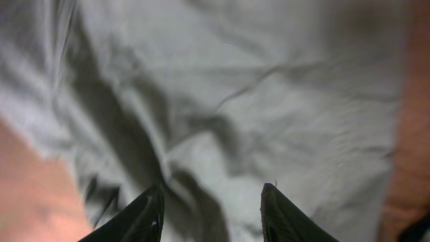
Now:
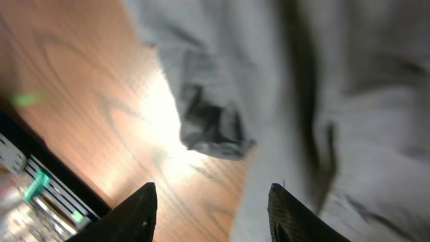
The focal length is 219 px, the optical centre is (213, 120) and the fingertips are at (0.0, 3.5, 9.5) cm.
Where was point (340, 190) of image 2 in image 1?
[234, 219]
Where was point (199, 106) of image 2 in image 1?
[97, 190]
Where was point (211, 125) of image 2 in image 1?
[111, 202]
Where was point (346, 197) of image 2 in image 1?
[242, 223]
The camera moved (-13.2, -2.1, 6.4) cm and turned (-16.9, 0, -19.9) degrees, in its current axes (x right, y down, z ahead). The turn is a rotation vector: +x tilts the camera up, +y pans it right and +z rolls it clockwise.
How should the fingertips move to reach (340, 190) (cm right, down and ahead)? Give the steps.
Match in image 1: (234, 219)
Lens distortion: small
With the camera's turn undone = (234, 219) rotated by (16.9, 0, 19.9) degrees = (211, 151)
Shift in x = 211 - 340 = -129 px
Pixels from centre = 211 - 213 = -2 px
Depth = (focal length * move right - pixels from centre * move ahead) / shift = (219 * (-13.2) - (-2) * 6.4) / (-129) = (-2890.8 - (-12.8)) / (-129) = -2878 / (-129) = 22.3 cm
Right of the camera ~ 13.1 cm
Down from the camera ~ 7.3 cm
Offset = (right, down, depth) - fingertips = (13.1, 7.3, 22.3) - (0.0, 3.5, 9.5) = (13.1, 3.8, 12.8) cm
Between the fingers? no
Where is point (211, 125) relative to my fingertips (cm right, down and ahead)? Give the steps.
Match in image 1: (111, 202)
Lens distortion: small
With the camera's turn undone = (111, 202) rotated by (16.9, 0, 19.9) degrees = (105, 98)
Shift in x = 105 - 211 = -106 px
Pixels from centre = 105 - 213 = -108 px
Depth = (focal length * move right - pixels from centre * move ahead) / shift = (219 * (-13.2) - (-108) * 6.4) / (-106) = (-2890.8 - (-691.2)) / (-106) = -2199.6 / (-106) = 20.8 cm
Right of the camera = (x - centre x) * depth / focal length = (211 - 213) * 20.8 / 219 = -0.2 cm
Down from the camera = (y - centre y) * depth / focal length = (125 - 120) * 20.8 / 219 = 0.5 cm
Offset = (right, down, depth) - fingertips = (-0.2, 0.5, 20.8) - (0.0, 3.5, 9.5) = (-0.2, -3.0, 11.3) cm
Between the fingers? no
